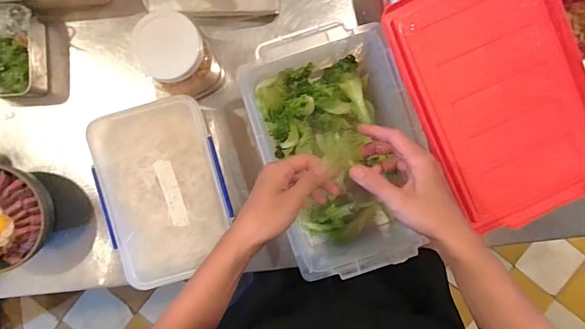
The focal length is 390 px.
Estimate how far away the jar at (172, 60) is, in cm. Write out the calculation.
Opposite edges: (146, 14), (202, 97)
Real span ≈ 14.4 cm
Span in pixels = √((202 − 146)² + (97 − 14)²) = 100 px
Distance from the camera = focal length × real span / span in pixels = 390 × 14.4 / 100 = 56.2 cm
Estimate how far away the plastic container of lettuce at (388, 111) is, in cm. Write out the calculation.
Opposite edges: (303, 29), (382, 267)
Real span ≈ 36.7 cm
Span in pixels = √((382 − 303)² + (267 − 29)²) = 251 px
Distance from the camera = focal length × real span / span in pixels = 390 × 36.7 / 251 = 57.0 cm
